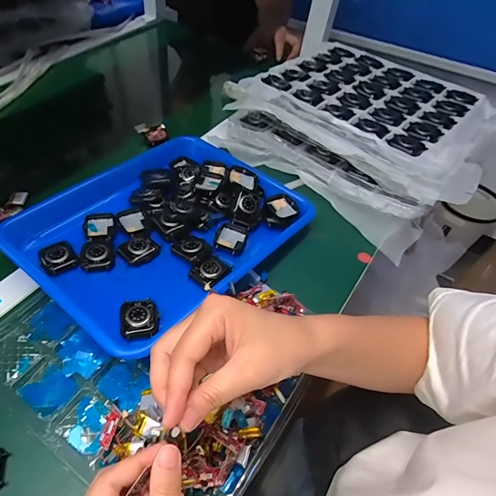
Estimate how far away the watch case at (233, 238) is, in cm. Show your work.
Edges: (216, 232), (245, 245)
Physical size ≈ 3.9 cm
Size in pixels = √((245 − 216)² + (245 − 232)²) = 32 px
Focal length ≈ 350 px
Depth = focal length × physical size ÷ size in pixels = 350 × 3.9 ÷ 32 = 42.7 cm
